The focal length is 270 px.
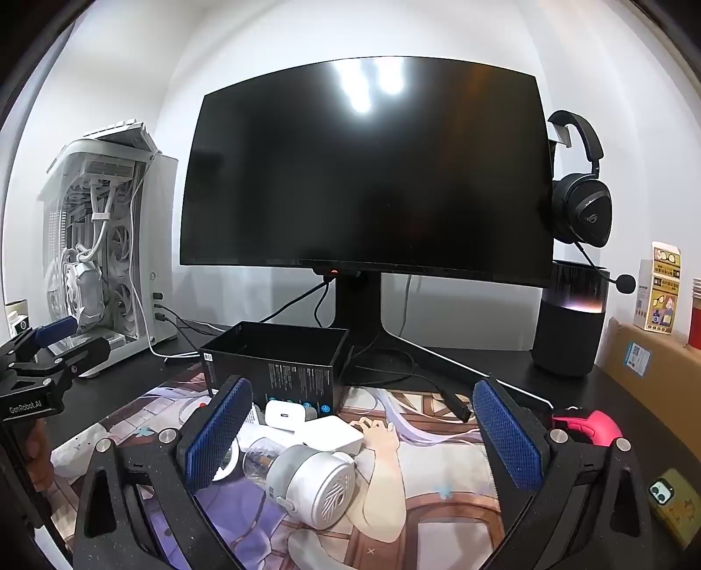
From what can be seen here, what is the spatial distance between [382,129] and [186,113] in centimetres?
86.1

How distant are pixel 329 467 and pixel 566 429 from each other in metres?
0.266

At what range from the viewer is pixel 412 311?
67.4cm

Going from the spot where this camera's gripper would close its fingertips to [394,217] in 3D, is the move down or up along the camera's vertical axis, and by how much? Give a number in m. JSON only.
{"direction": "up", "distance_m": 0.148}

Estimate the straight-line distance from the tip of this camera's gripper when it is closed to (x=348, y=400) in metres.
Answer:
0.226

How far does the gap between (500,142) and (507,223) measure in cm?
11.8

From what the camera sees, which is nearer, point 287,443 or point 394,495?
point 394,495

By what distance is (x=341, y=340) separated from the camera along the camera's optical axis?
0.344m

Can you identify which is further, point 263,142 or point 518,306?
point 518,306

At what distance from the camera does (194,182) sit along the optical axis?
0.376 meters

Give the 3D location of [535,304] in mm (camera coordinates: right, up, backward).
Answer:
(462, -3, -619)

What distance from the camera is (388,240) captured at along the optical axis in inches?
13.44

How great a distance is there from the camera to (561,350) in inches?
14.54

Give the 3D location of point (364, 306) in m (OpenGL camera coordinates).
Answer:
(0.001, -0.004, -0.515)

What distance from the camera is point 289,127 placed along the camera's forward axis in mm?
332

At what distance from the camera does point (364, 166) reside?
327 mm

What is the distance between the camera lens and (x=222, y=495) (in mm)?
160

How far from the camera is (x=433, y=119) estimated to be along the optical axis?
0.972 feet

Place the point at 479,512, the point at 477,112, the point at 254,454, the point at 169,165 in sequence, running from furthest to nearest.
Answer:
1. the point at 169,165
2. the point at 477,112
3. the point at 254,454
4. the point at 479,512

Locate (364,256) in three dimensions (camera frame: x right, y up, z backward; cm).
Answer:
(0.1, 6.3, -35.1)

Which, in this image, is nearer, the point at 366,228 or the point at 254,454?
the point at 254,454

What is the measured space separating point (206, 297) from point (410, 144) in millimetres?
797

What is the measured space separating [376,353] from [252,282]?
1.539 ft

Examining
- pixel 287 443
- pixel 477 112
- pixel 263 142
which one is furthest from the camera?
pixel 263 142

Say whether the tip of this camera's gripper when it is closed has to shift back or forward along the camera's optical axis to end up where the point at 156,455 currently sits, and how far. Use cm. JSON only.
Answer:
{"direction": "back", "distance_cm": 7.9}

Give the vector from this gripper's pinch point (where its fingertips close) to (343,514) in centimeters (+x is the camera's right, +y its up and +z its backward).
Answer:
(-1.7, -12.7, -3.2)

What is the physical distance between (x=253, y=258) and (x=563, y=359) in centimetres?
54.2
